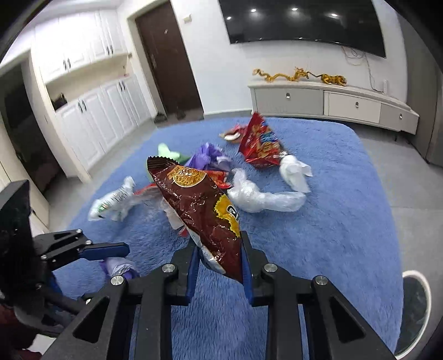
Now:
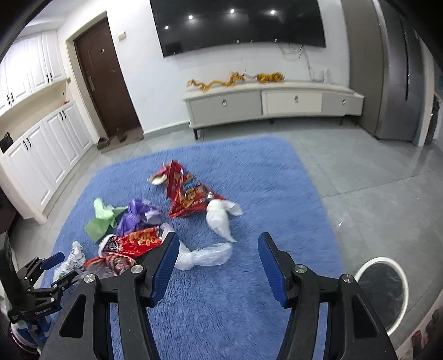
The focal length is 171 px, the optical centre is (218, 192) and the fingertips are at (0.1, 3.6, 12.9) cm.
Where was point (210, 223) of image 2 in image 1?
[283, 173]
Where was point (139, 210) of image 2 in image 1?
[211, 153]
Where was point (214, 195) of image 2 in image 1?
[288, 153]
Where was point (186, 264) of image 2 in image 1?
[257, 204]
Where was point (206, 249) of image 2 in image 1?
[280, 193]
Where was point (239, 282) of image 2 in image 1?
[306, 235]
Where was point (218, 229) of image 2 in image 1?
[290, 181]
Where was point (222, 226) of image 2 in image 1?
[296, 177]
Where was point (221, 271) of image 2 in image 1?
[289, 222]
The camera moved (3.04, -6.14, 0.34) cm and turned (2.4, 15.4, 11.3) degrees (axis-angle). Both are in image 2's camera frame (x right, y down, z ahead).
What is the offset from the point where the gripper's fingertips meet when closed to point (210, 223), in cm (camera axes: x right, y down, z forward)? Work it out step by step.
Match in image 1: (283, 173)
Lens distortion: small
With the camera's turn undone = (283, 173) rotated by (-2.4, -15.4, -11.3) degrees = (230, 174)
Parallax in y = 174 - 223 = -49 px
Pixels from centre = 174 - 192 = -18 px
Depth = (focal length * move down - pixels from centre * move ahead) / parallax = (171 * (-6.14) - (-18) * 0.34) / (-49) = (-1049.94 - (-6.12)) / (-49) = -1043.82 / (-49) = 21.3 cm
Right of the camera = (x - centre x) * depth / focal length = (210 - 218) * 21.3 / 171 = -1.0 cm
Down from the camera = (y - centre y) * depth / focal length = (223 - 192) * 21.3 / 171 = 3.9 cm
From the fingertips = (right, down, depth) - fingertips = (-1.0, 3.9, 21.3) - (0.1, 3.6, 12.9) = (-1.1, 0.3, 8.4) cm
Is that point where the fingertips would close? no
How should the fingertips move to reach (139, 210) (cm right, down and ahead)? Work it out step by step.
Match in image 1: (211, 153)
Lens distortion: small
With the camera's turn undone = (211, 153) rotated by (-2.4, -15.4, -11.3) degrees = (156, 165)
Parallax in y = 165 - 210 = -45 px
Pixels from centre = 165 - 192 = -27 px
Depth = (focal length * move down - pixels from centre * move ahead) / parallax = (171 * (-6.14) - (-27) * 0.34) / (-45) = (-1049.94 - (-9.18)) / (-45) = -1040.76 / (-45) = 23.1 cm
Right of the camera ~ -11.7 cm
Down from the camera ~ 2.6 cm
From the fingertips = (right, down, depth) - fingertips = (-11.7, 2.6, 23.1) - (0.1, 3.6, 12.9) = (-11.8, -1.0, 10.2) cm
Is that point where the fingertips would close? no
